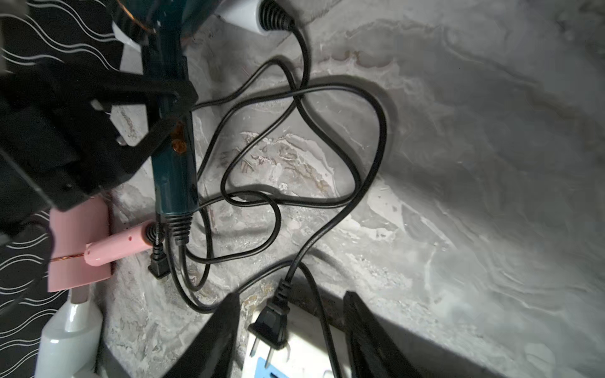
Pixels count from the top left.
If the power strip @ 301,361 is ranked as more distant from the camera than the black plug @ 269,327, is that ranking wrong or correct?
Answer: Correct
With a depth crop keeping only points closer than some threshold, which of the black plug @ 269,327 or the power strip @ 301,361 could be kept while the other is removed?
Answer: The black plug
